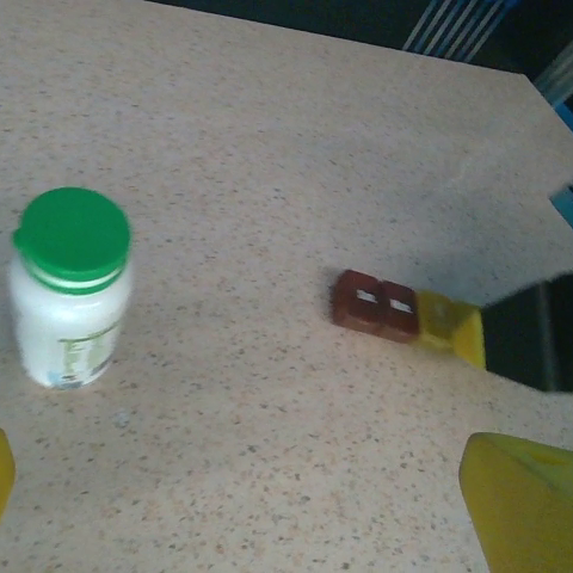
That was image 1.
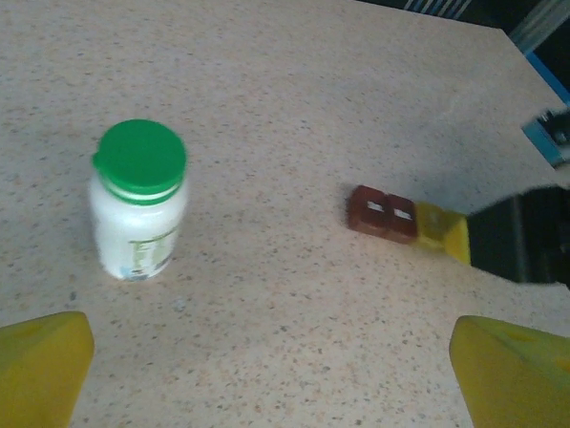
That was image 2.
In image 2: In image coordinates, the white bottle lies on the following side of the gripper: left.
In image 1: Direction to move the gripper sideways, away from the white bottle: right.
